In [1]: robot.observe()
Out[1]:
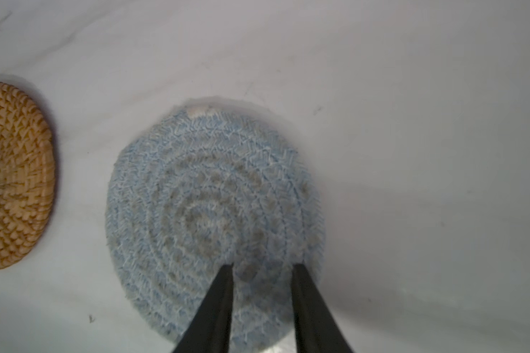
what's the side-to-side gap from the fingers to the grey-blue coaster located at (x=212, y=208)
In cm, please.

2.0 cm to the left

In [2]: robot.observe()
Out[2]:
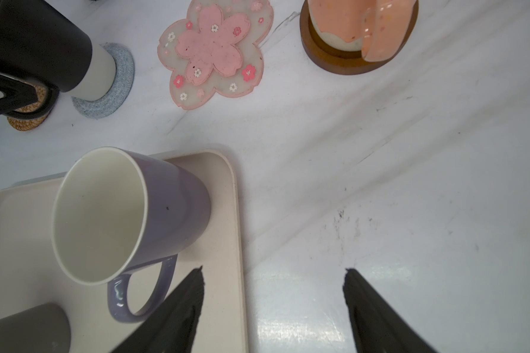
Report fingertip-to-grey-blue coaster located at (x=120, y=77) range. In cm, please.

31.3 cm

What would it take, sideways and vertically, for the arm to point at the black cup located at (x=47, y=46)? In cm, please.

22.2 cm to the left; 10.0 cm up

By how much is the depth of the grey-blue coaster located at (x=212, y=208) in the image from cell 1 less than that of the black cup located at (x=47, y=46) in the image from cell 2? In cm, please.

9.1 cm

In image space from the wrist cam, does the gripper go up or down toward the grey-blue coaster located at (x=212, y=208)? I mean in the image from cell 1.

up

